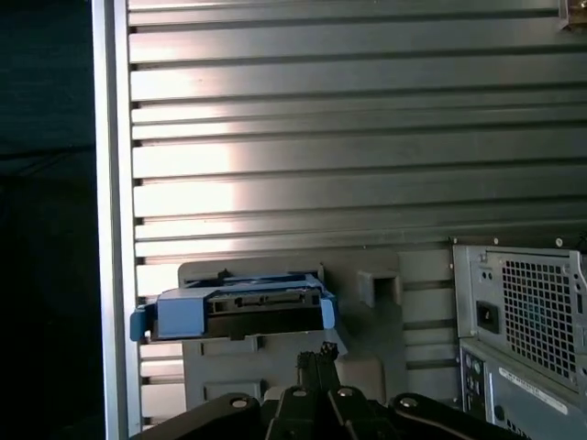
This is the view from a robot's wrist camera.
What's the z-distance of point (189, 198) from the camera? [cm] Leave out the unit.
36.6

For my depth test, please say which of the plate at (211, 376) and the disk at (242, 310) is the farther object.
plate

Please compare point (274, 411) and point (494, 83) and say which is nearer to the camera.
point (274, 411)

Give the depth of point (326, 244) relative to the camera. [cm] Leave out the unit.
36.6

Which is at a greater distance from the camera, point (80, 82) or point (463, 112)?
point (80, 82)

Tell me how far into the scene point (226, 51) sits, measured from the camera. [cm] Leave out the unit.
37.0

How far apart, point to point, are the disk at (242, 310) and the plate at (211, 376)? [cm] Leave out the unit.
17.7

